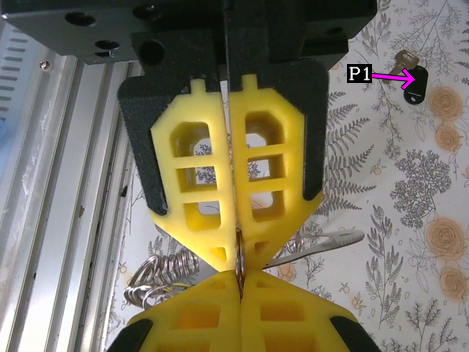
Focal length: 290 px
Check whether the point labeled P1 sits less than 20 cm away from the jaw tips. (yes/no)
No.
